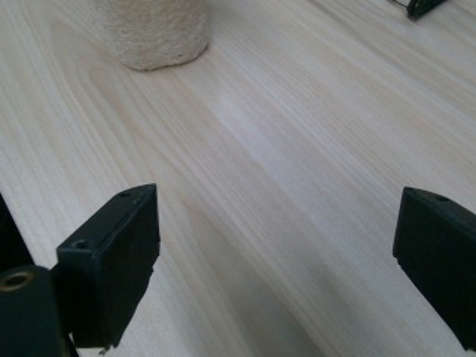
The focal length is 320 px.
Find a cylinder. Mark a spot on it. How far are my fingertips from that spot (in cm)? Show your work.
Where the fingertips would meet: pixel (270, 197), depth ≈ 11.2 cm
Cylinder: pixel (153, 34), depth ≈ 16.5 cm
Forward = object depth − fingertip depth = 16.5 − 11.2 = 5.3 cm
Right of the fingertips ≈ -5.5 cm
Down from the fingertips ≈ -8.0 cm
Straight-line distance = √(forward² + right² + down²) = √(5.3² + (-5.5)² + (-8.0)²) = 11.1 cm
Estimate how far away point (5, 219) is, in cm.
25.8
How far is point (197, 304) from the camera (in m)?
0.132
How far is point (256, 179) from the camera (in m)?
0.155
